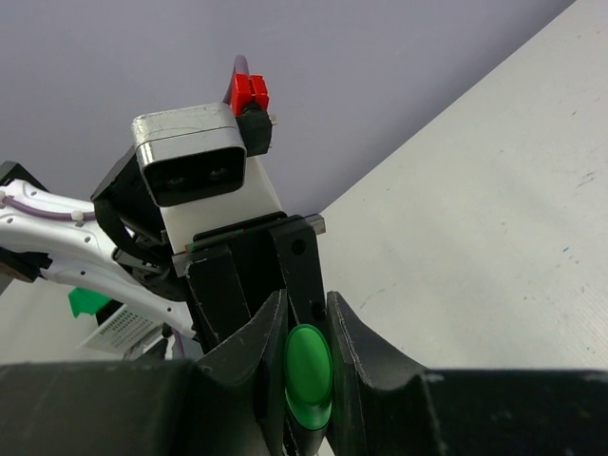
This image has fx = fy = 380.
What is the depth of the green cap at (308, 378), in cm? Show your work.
Actual size ≈ 3.1 cm
Opposite edges: (308, 325), (308, 428)
Size in pixels = 428 - 325 = 103 px
Distance = focal length * actual size / size in pixels = 380 * 3.1 / 103 = 11.4 cm
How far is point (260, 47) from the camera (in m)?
0.587
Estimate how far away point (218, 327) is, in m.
0.170
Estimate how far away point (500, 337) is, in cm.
37.3
